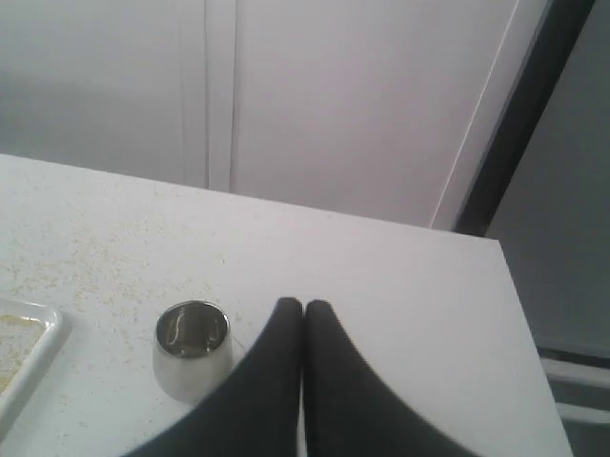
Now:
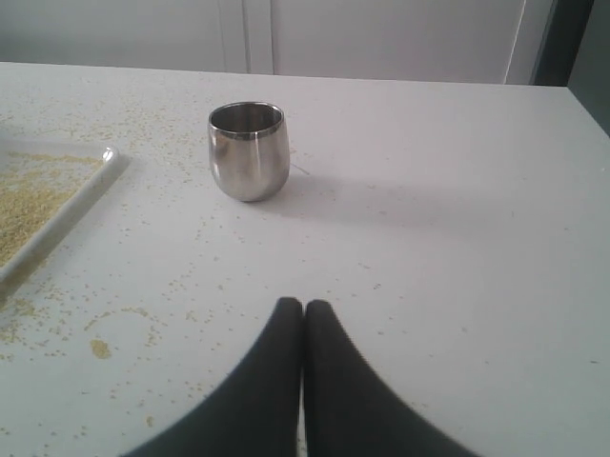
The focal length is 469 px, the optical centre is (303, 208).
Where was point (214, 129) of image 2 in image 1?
[160, 347]
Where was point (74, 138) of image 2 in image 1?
[17, 282]
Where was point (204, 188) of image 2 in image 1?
[146, 373]
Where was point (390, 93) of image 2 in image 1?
[337, 234]
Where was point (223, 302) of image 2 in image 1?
out of view
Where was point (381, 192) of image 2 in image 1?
hidden
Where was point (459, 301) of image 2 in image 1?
out of view
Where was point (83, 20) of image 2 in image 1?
[36, 73]
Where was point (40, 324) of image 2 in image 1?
out of view
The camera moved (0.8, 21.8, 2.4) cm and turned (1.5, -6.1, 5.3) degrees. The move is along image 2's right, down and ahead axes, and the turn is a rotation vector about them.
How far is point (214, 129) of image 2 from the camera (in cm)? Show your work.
Same point in image 1: (160, 347)
Lens distortion: small
Corrected for the turn = (160, 347) rotated by (-1.5, 6.1, -5.3) degrees = (226, 367)
Shift in y = 367 - 129 = 238 px
Pixels from centre = 367 - 208 = 159 px
Depth = (focal length * move down - pixels from centre * move ahead) / shift = (469 * 21.8 - 159 * 2.4) / 238 = (10224.2 - 381.6) / 238 = 9842.6 / 238 = 41.4 cm
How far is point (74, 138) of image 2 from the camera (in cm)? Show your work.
Same point in image 1: (17, 282)
Lens distortion: small
Corrected for the turn = (17, 282) rotated by (-1.5, 6.1, -5.3) degrees = (88, 313)
Shift in y = 313 - 138 = 175 px
Pixels from centre = 313 - 208 = 105 px
Depth = (focal length * move down - pixels from centre * move ahead) / shift = (469 * 21.8 - 105 * 2.4) / 175 = (10224.2 - 252) / 175 = 9972.2 / 175 = 57.0 cm
